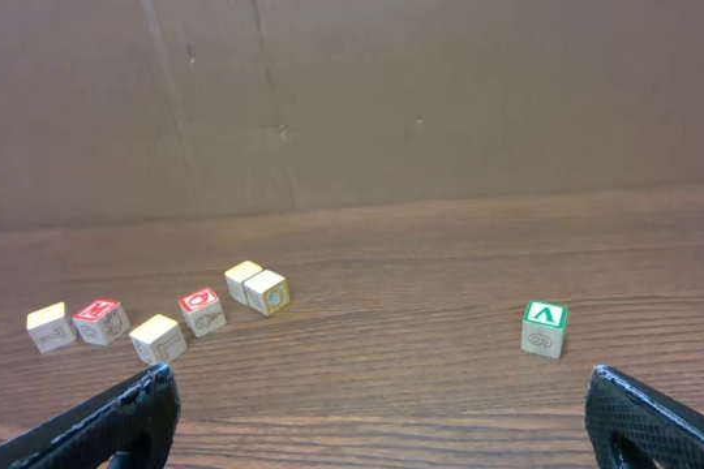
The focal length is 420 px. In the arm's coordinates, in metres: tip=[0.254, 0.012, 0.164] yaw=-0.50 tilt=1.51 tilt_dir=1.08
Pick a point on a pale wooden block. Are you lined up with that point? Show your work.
Pale wooden block: pixel (51, 331)
Spot straight below the gripper: below the picture
Offset right in the picture ≈ -0.328 m
Offset up in the picture ≈ 0.235 m
Picture right, in the arm's axes = (cos(yaw), sin(yaw)) = (cos(-0.50), sin(-0.50)) = (0.878, -0.479)
Picture up, in the arm's axes = (-sin(yaw), cos(yaw)) = (0.479, 0.878)
Move = offset right · picture right + offset up · picture up = -0.328 · (0.878, -0.479) + 0.235 · (0.479, 0.878) = (-0.175, 0.363) m
New position = tip + move = (0.254, 0.012) + (-0.175, 0.363) = (0.079, 0.375) m
Distance to move = √((-0.175)² + 0.363²) = 0.403 m
Lined up (within 0.02 m)? 0.403 ≥ 0.02, so no
